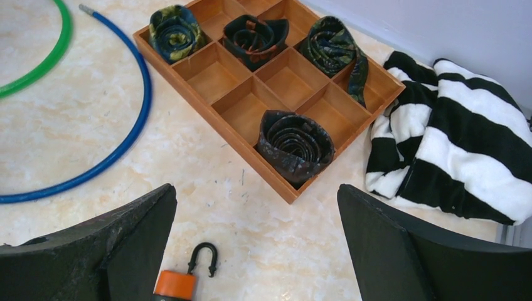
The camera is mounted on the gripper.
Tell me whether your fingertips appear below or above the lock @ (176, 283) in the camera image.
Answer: above
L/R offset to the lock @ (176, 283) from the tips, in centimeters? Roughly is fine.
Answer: left by 10cm
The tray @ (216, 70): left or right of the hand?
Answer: left
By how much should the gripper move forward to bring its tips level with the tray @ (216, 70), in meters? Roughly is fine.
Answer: 0.32m
